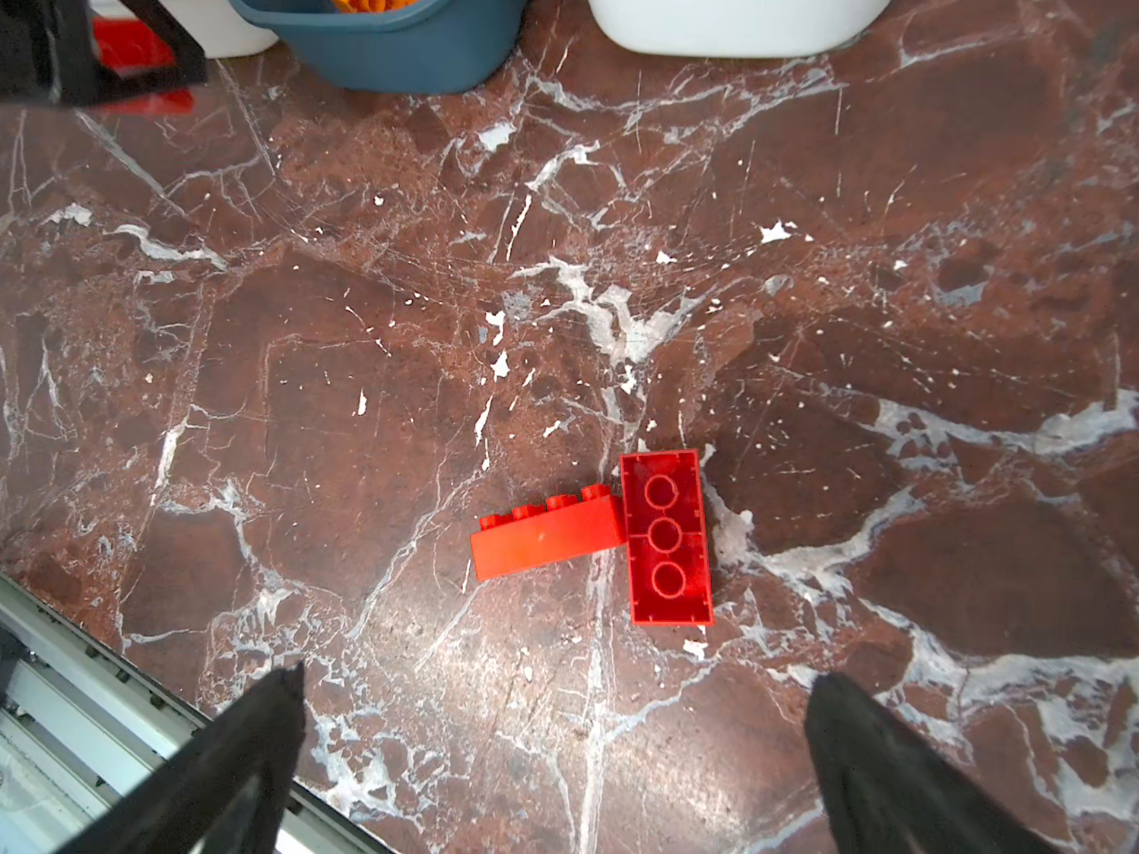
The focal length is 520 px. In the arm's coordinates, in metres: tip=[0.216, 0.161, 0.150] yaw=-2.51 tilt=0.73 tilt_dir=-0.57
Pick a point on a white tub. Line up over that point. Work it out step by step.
White tub: pixel (776, 0)
Spot straight below the gripper: (633, 597)
Offset right in the image ~ 0.070 m
Offset up in the image ~ 0.221 m
Image right, in the arm's axes = (cos(yaw), sin(yaw)) = (cos(-2.51), sin(-2.51)) = (-0.807, -0.590)
Image up, in the arm's axes = (-sin(yaw), cos(yaw)) = (0.590, -0.807)
Move = offset right * image right + offset up * image up = 0.070 * (-0.807, -0.590) + 0.221 * (0.590, -0.807) = (0.074, -0.220) m
Target = tip + move = (0.216, 0.161) + (0.074, -0.220) = (0.290, -0.059) m
Distance to move = sqrt(0.074**2 + (-0.220)**2) = 0.232 m
Lined up to begin with (within 0.02 m)? 0.232 >= 0.02, so no
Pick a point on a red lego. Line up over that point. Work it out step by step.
Red lego: pixel (665, 525)
Spot straight below the gripper: (633, 597)
Offset right in the image ~ 0.013 m
Offset up in the image ~ 0.026 m
Image right, in the arm's axes = (cos(yaw), sin(yaw)) = (cos(-2.51), sin(-2.51)) = (-0.807, -0.590)
Image up, in the arm's axes = (-sin(yaw), cos(yaw)) = (0.590, -0.807)
Move = offset right * image right + offset up * image up = 0.013 * (-0.807, -0.590) + 0.026 * (0.590, -0.807) = (0.005, -0.029) m
Target = tip + move = (0.216, 0.161) + (0.005, -0.029) = (0.221, 0.132) m
Distance to move = sqrt(0.005**2 + (-0.029)**2) = 0.029 m
Lined up to begin with (within 0.02 m)? 0.029 >= 0.02, so no
